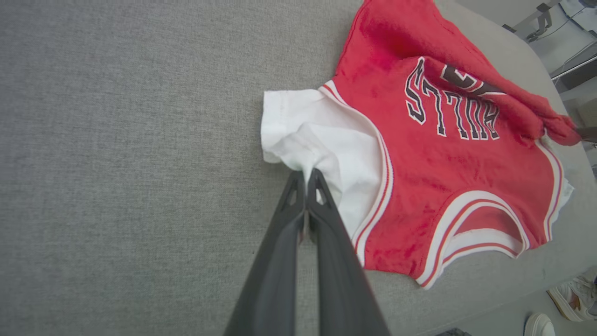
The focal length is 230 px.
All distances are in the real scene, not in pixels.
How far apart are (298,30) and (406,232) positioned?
20.6 centimetres

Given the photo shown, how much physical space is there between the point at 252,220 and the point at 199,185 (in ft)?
0.14

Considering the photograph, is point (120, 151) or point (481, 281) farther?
point (481, 281)

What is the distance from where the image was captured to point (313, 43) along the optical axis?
0.21 meters

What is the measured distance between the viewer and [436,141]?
9.06 inches

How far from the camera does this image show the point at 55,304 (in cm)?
11.1

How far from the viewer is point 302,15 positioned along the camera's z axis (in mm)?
218

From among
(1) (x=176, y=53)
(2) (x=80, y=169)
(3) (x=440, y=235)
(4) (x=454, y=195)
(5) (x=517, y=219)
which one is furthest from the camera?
(5) (x=517, y=219)

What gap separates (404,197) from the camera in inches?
7.63

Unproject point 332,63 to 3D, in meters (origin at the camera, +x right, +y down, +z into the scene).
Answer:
(0.033, -0.091, 0.213)

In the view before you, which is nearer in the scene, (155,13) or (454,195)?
(155,13)

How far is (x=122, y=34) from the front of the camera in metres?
0.15

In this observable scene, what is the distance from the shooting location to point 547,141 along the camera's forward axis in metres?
0.30

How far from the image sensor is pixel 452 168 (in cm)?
23.3

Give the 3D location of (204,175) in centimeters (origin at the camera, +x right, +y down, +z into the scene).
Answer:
(-6.2, 1.0, 15.0)

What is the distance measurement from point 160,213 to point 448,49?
296 millimetres

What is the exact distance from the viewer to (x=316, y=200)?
0.08m

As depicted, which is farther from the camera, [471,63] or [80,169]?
[471,63]

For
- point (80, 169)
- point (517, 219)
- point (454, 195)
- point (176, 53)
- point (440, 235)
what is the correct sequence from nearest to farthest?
point (80, 169) → point (176, 53) → point (440, 235) → point (454, 195) → point (517, 219)

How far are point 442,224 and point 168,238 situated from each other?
0.22 m

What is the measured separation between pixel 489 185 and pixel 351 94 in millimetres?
193

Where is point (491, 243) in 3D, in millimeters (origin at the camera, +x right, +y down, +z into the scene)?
(207, 89, 236)

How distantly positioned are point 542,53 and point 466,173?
2.71 m
